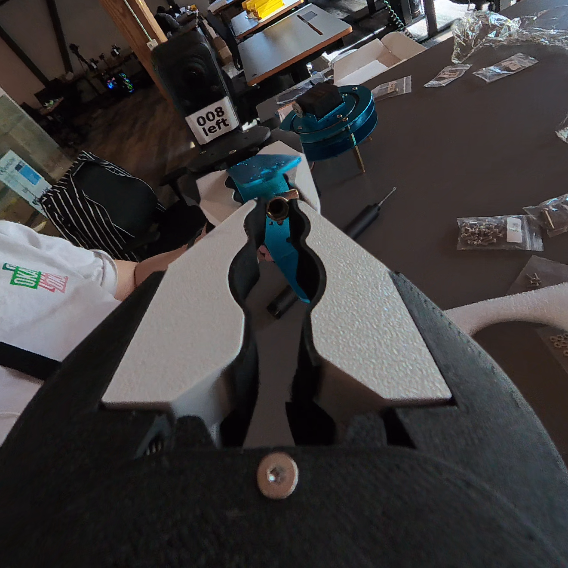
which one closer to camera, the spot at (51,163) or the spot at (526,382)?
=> the spot at (526,382)
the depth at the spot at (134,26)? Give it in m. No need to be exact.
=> 2.70 meters
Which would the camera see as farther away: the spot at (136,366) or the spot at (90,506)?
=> the spot at (136,366)
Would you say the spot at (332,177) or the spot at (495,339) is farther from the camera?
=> the spot at (332,177)
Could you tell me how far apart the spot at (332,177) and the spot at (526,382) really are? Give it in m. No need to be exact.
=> 0.30 meters
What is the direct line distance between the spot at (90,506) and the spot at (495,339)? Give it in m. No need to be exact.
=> 0.26 meters
